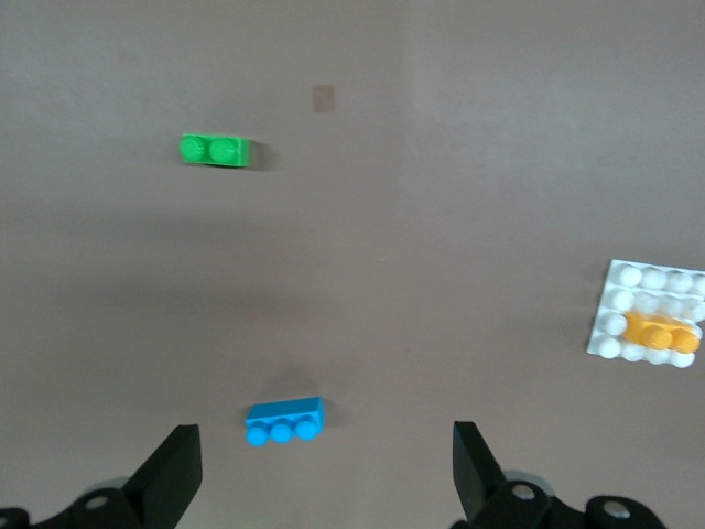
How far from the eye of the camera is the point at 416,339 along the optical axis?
558 mm

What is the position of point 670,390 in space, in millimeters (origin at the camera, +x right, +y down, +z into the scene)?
(424, 164, 571)

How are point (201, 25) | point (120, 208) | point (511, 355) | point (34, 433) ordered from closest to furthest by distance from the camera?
point (201, 25), point (120, 208), point (511, 355), point (34, 433)

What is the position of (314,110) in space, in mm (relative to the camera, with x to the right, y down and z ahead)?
(-48, -184, 494)

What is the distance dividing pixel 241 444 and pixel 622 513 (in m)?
0.585

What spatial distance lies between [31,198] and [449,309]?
1.765 ft

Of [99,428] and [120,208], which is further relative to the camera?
[99,428]

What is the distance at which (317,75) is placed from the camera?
485mm

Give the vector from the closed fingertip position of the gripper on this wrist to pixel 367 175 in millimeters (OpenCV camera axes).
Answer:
(24, -174, 346)

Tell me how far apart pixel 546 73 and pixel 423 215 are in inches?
8.28

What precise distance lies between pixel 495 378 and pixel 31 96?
66.6 centimetres

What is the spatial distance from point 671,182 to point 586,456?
38.2 cm

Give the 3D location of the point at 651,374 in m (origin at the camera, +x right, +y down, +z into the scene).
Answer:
(0.395, 0.140, 0.566)

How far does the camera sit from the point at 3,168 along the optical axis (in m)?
0.511

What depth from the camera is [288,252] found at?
1.749 ft

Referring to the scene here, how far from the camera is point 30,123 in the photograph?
1.638 feet

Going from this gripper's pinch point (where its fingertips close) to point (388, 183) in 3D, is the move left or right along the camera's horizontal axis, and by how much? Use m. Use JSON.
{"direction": "right", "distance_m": 0.049}

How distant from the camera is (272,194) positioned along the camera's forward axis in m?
0.517

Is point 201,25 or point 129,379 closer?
point 201,25

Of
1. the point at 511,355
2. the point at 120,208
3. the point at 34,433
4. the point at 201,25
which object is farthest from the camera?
the point at 34,433

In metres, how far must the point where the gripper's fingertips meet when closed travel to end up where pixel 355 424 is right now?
0.451

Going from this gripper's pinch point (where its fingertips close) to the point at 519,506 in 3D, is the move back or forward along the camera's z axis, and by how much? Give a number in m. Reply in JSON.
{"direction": "back", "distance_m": 0.065}

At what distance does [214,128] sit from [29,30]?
0.739ft

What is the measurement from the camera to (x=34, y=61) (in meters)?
0.483

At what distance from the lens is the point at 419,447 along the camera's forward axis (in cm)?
59.6

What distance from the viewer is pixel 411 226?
523 mm

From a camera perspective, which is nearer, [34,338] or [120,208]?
[120,208]
